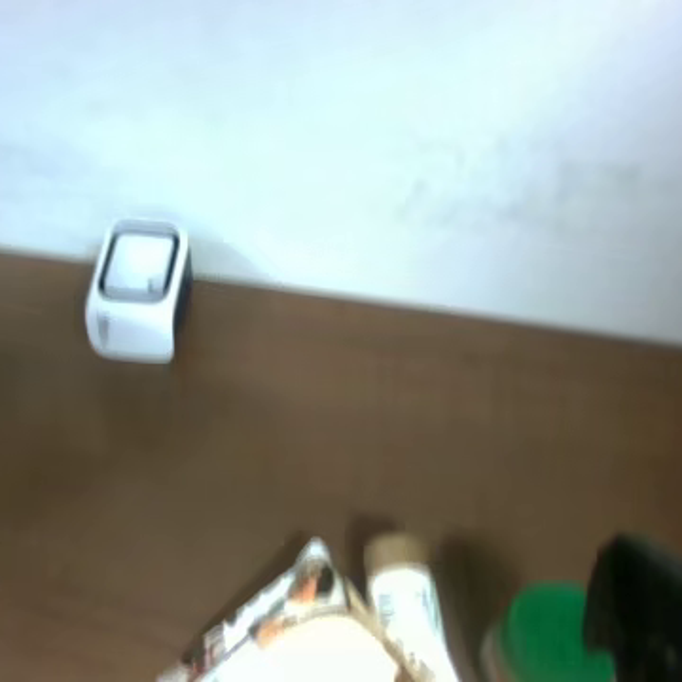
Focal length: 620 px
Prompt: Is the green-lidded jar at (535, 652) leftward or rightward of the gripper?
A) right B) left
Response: A

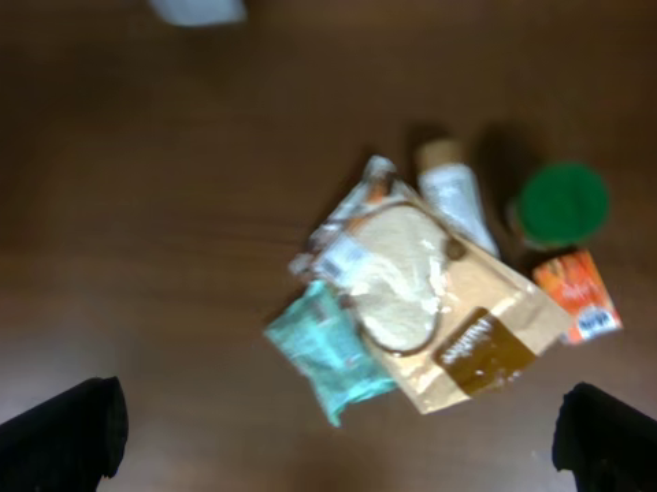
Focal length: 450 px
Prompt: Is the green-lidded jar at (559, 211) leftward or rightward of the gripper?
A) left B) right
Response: B

